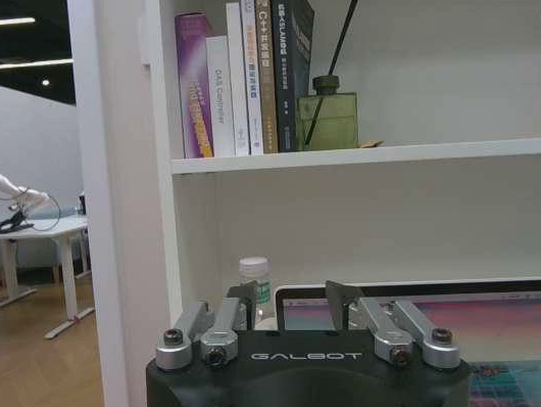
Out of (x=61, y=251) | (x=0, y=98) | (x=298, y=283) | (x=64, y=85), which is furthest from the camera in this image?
(x=64, y=85)

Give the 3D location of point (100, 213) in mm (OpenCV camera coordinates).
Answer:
(-333, 19, 789)

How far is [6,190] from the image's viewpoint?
265.5 cm

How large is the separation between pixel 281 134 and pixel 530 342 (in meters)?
0.371

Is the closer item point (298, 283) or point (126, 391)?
point (298, 283)

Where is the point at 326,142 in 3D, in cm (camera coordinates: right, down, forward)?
(8.5, -9.3, 61.5)

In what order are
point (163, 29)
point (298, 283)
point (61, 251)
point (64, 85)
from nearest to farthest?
point (163, 29) → point (298, 283) → point (61, 251) → point (64, 85)

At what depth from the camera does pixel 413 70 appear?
71.1 centimetres

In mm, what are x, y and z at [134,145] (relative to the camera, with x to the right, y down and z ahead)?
(-264, -112, 781)

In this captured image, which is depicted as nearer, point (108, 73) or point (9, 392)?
point (108, 73)

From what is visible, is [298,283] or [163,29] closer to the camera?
[163,29]

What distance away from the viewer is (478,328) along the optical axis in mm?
383

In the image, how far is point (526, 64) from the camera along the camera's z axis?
0.694m

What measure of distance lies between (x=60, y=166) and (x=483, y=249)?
5366 millimetres

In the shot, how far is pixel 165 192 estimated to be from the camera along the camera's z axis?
52.2 cm

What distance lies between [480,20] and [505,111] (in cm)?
16.5

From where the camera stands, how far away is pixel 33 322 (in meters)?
3.141

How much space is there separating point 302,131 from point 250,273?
23.0 cm

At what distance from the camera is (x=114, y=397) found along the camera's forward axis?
2.680ft

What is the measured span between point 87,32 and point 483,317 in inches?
31.34

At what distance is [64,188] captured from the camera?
5.129 m

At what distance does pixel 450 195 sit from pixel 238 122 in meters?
0.419

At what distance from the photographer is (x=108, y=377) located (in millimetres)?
816
